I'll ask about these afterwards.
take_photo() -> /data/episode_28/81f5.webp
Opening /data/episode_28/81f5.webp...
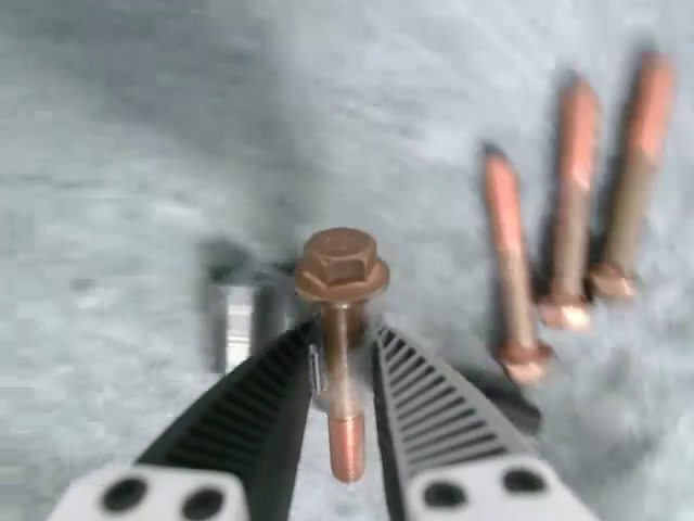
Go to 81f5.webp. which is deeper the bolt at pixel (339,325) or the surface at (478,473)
bolt at pixel (339,325)
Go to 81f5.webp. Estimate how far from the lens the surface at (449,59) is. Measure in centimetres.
14.5
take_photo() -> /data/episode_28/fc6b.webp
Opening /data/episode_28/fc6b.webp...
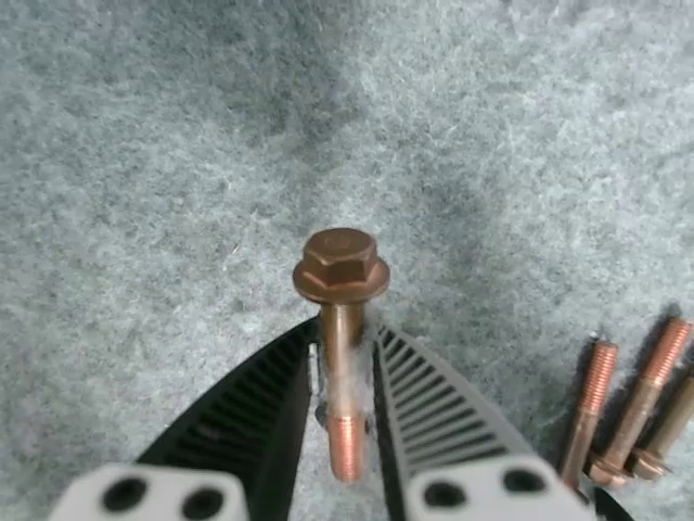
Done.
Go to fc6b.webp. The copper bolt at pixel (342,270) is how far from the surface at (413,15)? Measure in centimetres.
10.2
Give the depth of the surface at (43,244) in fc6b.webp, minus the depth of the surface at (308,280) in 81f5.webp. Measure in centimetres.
5.1
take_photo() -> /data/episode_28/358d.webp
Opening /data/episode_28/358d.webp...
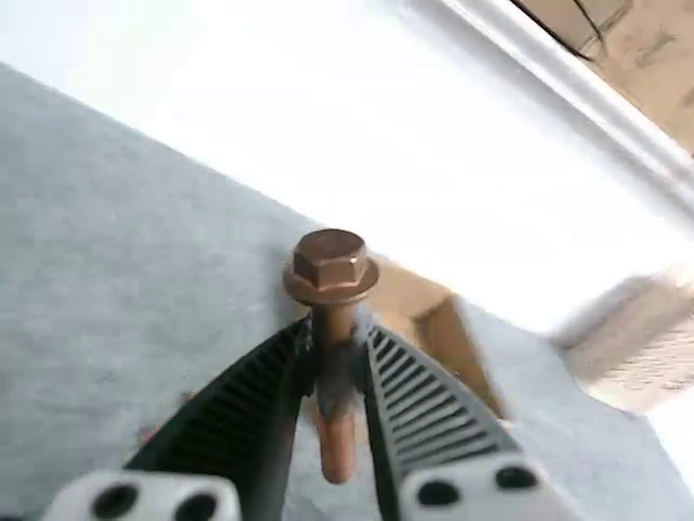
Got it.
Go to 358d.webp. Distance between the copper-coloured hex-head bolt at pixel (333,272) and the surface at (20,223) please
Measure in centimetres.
29.0
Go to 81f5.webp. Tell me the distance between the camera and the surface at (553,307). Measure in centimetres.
15.8
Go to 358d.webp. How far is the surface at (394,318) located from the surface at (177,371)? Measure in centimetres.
23.2
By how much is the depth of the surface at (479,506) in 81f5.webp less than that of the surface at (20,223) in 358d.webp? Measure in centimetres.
24.2
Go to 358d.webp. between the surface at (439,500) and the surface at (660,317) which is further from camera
surface at (660,317)
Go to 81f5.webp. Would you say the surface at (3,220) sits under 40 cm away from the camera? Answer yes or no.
Yes.
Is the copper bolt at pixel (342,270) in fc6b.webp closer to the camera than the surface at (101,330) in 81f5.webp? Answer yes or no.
Yes.
